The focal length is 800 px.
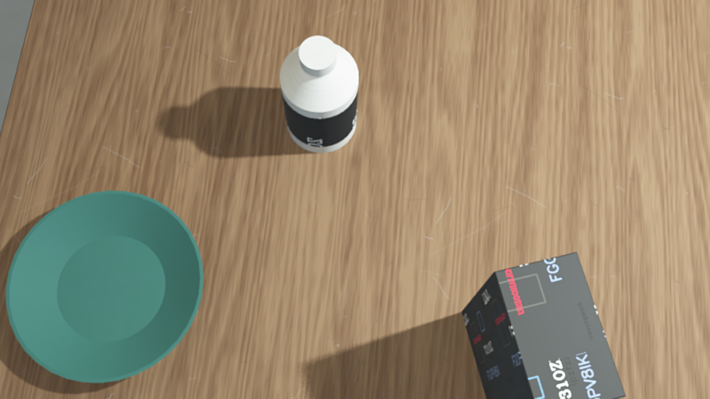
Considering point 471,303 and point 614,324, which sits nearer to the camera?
point 471,303

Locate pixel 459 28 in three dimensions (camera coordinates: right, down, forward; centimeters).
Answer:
(10.4, -17.1, 79.8)

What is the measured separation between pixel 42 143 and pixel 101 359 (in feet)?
0.712

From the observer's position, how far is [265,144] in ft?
2.480

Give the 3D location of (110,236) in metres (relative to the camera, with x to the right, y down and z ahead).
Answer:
(-0.221, 0.033, 0.721)

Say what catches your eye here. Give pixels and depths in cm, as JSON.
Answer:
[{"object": "plate", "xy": [104, 286], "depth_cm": 70.7}, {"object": "bottle", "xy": [319, 95], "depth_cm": 65.7}]

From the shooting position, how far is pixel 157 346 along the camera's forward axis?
679 mm

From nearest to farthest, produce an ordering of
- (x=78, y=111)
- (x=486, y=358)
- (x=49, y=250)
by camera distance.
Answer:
1. (x=486, y=358)
2. (x=49, y=250)
3. (x=78, y=111)

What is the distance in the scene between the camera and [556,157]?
757 mm

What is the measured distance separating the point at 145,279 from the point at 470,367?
0.297m

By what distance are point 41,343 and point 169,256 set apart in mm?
128

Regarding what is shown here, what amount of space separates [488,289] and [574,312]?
6.6 centimetres

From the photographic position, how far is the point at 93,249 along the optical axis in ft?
2.353

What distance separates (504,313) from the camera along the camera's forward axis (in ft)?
1.822

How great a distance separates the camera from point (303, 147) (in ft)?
2.470

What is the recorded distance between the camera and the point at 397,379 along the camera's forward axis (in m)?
0.690

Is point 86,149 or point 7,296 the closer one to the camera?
point 7,296

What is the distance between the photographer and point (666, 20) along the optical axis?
80.6cm
